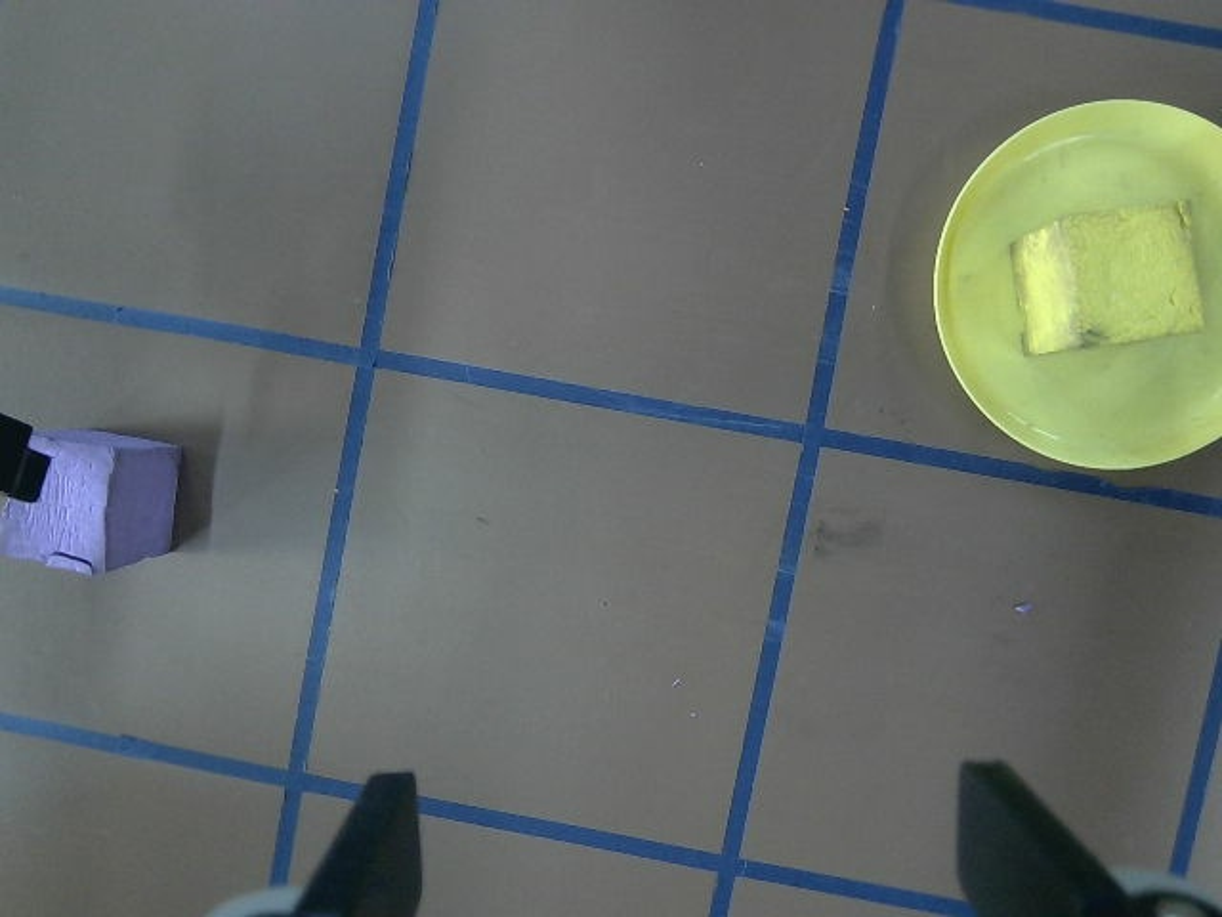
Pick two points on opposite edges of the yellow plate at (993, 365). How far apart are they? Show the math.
True size ≈ 18.4 cm
Edge pixels: (1077, 106), (1077, 467)
Size in the image = 467 - 106 = 361 px
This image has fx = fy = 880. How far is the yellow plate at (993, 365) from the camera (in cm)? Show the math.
Distance from the camera = focal length · true size / size in the image = 880 · 18.4 / 361 = 44.9 cm
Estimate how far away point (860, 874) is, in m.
0.48
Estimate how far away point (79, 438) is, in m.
0.45
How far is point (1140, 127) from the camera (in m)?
0.45
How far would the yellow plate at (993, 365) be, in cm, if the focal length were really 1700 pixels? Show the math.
Distance from the camera = focal length · true size / size in the image = 1700 · 18.4 / 361 = 86.6 cm
